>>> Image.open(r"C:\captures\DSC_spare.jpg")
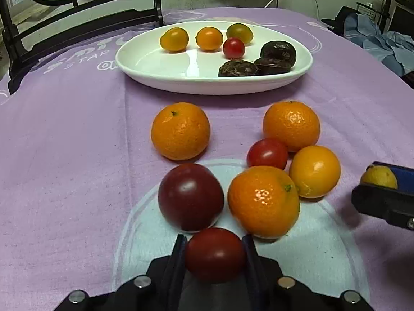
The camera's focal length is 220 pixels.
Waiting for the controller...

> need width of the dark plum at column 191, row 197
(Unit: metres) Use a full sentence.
The real-world width of the dark plum at column 191, row 197 is close to 0.036 m.
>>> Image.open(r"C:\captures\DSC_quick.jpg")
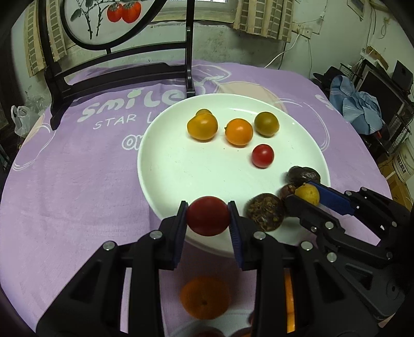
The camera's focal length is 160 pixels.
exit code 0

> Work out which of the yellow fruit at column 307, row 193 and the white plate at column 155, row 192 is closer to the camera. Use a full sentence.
In this photo, of the yellow fruit at column 307, row 193 and the white plate at column 155, row 192, the one closer to the camera is the yellow fruit.
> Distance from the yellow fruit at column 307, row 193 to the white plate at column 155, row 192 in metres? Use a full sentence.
A string stretched from the white plate at column 155, row 192 to the yellow fruit at column 307, row 193 would measure 0.143 m.
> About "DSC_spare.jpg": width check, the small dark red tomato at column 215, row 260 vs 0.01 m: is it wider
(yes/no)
Yes
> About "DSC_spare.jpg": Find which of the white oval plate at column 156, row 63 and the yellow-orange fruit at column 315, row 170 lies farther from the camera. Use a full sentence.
Of the two, the white oval plate at column 156, row 63 and the yellow-orange fruit at column 315, row 170, the farther is the white oval plate.
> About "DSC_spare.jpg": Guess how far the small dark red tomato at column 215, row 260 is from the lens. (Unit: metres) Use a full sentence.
From where the picture was taken, the small dark red tomato at column 215, row 260 is about 0.098 m away.
